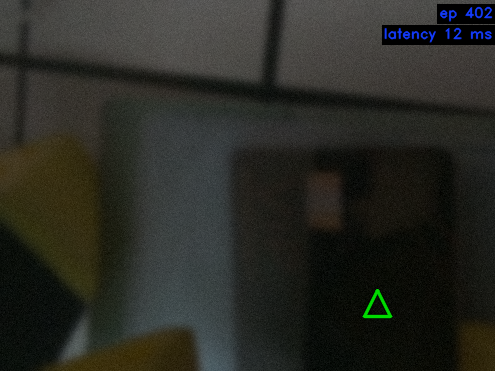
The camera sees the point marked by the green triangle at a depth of 10 cm.
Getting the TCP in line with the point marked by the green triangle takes 1 cm to the right and 0 cm up.
